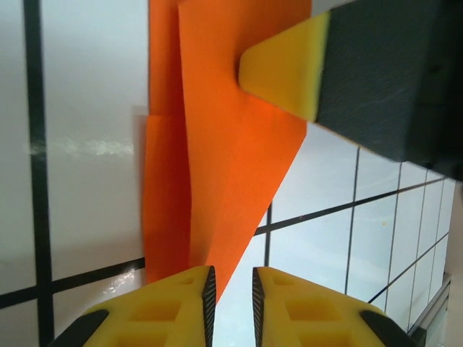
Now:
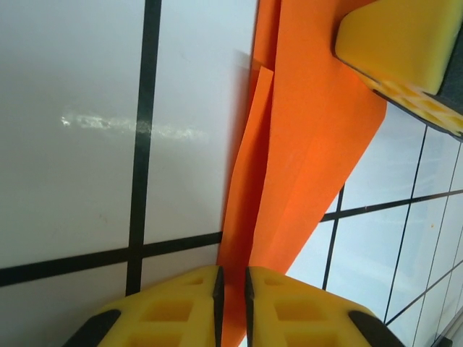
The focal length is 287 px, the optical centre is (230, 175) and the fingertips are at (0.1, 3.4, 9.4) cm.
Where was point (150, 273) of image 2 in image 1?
[63, 307]
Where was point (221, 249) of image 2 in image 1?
[147, 272]
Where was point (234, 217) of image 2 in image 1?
[157, 242]
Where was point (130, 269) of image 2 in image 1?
[41, 305]
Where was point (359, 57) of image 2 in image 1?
[258, 90]
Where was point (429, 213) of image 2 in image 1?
[378, 212]
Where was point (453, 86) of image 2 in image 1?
[328, 113]
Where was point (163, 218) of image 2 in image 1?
[71, 254]
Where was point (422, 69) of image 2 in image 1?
[299, 103]
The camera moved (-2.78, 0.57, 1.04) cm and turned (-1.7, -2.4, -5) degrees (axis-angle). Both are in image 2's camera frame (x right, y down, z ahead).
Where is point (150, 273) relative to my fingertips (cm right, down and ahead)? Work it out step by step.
Match in image 1: (63, 307)
Lens distortion: small
Without the rotation = (63, 307) rotated by (1.7, 2.4, 5) degrees = (71, 280)
Parallax in x = 71 - 150 = -79 px
Pixels from centre = 71 - 230 = -159 px
Depth = (focal length * move right - pixels from centre * move ahead) / parallax = (287 * (-2.78) - (-159) * 1.04) / (-79) = (-797.86 - (-165.36)) / (-79) = -632.5 / (-79) = 8.0 cm
Right of the camera = (x - centre x) * depth / focal length = (150 - 230) * 8.0 / 287 = -2.2 cm
Down from the camera = (y - centre y) * depth / focal length = (273 - 175) * 8.0 / 287 = 2.7 cm
Offset = (right, down, depth) - fingertips = (-2.2, 2.7, 8.0) - (0.1, 3.4, 9.4) = (-2.3, -0.7, -1.4) cm
Between the fingers? maybe
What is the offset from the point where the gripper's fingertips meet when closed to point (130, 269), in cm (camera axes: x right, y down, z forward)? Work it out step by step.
Match in image 1: (41, 305)
Lens distortion: small
Without the rotation = (41, 305) rotated by (1.7, 2.4, 5) degrees = (50, 276)
Parallax in x = 50 - 130 = -80 px
Pixels from centre = 50 - 230 = -180 px
Depth = (focal length * move right - pixels from centre * move ahead) / parallax = (287 * (-2.78) - (-180) * 1.04) / (-80) = (-797.86 - (-187.2)) / (-80) = -610.66 / (-80) = 7.6 cm
Right of the camera = (x - centre x) * depth / focal length = (130 - 230) * 7.6 / 287 = -2.6 cm
Down from the camera = (y - centre y) * depth / focal length = (269 - 175) * 7.6 / 287 = 2.5 cm
Offset = (right, down, depth) - fingertips = (-2.6, 2.5, 7.6) - (0.1, 3.4, 9.4) = (-2.7, -0.9, -1.8) cm
Between the fingers? maybe
